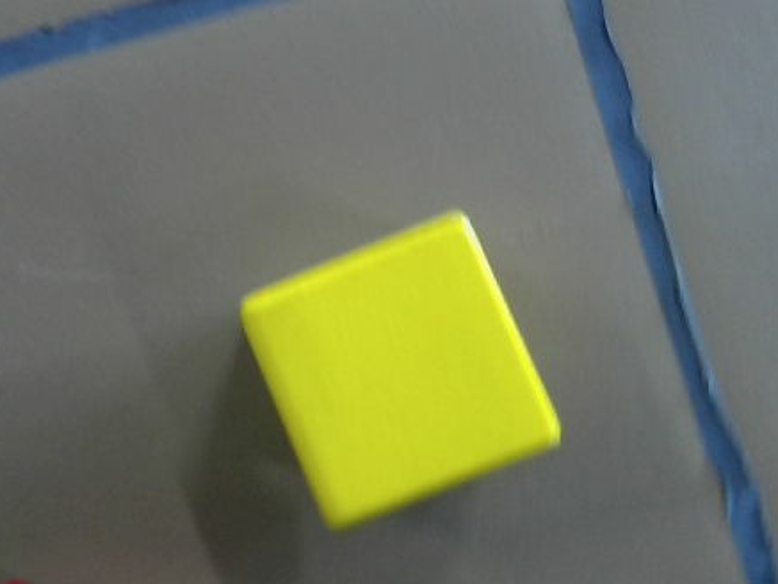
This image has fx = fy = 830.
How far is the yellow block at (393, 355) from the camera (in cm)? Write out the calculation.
Real size ≈ 4.8 cm
Endpoints: (352, 253), (446, 486)
Apparent size = sqrt((446 - 352)^2 + (486 - 253)^2) = 251 px
Distance = focal length * real size / apparent size = 830 * 4.8 / 251 = 15.9 cm
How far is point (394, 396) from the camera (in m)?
0.160
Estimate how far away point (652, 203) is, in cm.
21.0
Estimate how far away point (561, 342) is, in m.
0.209
